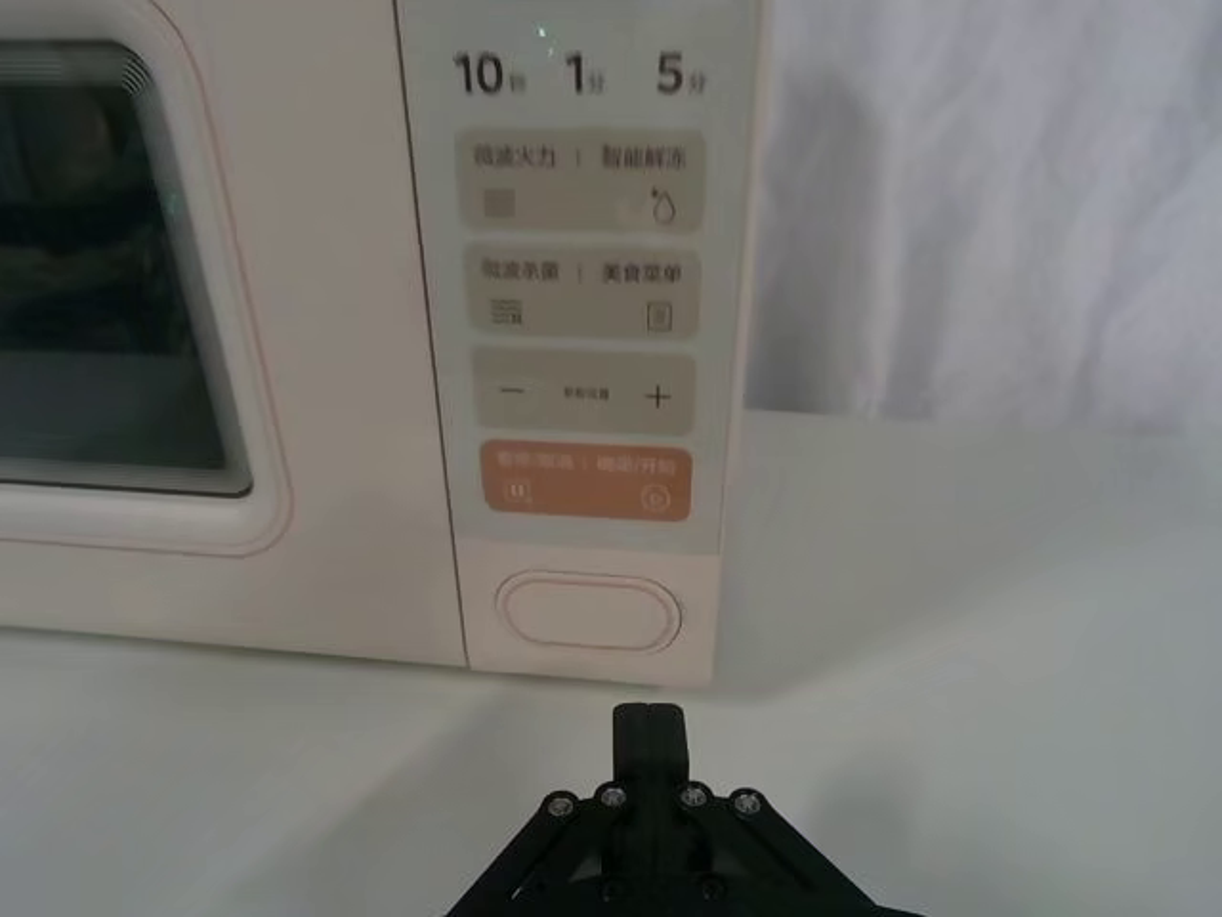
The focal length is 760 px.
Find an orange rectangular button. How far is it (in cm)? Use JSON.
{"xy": [541, 478], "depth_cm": 21.3}
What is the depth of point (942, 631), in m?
0.290
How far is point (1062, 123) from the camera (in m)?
0.458
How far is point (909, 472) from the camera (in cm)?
40.1
